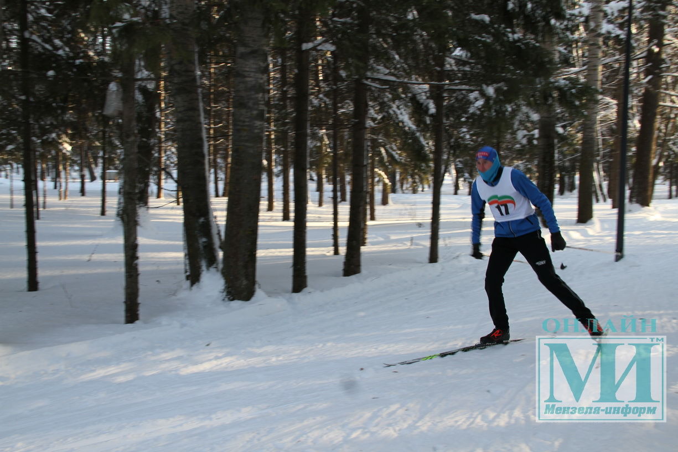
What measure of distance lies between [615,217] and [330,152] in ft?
36.0

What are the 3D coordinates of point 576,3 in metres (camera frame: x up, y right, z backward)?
(6.04, 6.45, -13.77)

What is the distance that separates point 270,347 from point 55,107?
7652mm

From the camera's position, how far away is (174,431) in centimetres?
385

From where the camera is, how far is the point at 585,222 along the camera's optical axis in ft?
55.4

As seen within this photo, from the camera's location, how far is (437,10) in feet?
29.0

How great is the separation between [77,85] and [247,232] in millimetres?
4346

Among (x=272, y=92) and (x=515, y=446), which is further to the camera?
(x=272, y=92)

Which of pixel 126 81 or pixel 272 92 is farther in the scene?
pixel 272 92

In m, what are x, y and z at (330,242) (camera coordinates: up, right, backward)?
(-0.61, -0.30, -18.38)

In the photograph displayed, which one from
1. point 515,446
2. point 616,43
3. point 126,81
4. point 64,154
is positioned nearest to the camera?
point 515,446

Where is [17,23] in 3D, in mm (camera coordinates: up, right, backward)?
(4296, -6829, -10758)

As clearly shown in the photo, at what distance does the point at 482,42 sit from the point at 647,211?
1368 cm

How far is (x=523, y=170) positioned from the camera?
92.4ft

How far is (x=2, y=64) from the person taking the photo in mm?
10906

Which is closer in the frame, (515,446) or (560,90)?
(515,446)

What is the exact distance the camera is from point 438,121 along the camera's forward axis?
11805mm

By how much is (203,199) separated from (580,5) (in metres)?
12.8

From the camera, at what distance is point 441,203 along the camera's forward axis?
39.8 m

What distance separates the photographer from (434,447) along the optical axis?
10.9 feet

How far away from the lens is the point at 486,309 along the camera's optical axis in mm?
7391

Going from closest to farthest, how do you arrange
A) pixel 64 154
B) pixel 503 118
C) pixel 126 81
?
1. pixel 126 81
2. pixel 503 118
3. pixel 64 154

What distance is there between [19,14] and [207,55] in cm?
371
